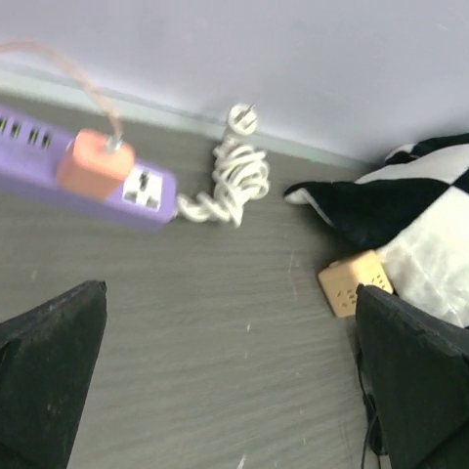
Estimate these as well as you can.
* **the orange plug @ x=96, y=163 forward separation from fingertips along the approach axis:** 140 millimetres
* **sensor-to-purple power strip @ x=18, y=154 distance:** 299 millimetres
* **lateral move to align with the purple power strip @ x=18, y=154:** 153 millimetres to the left
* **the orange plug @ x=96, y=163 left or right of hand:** left
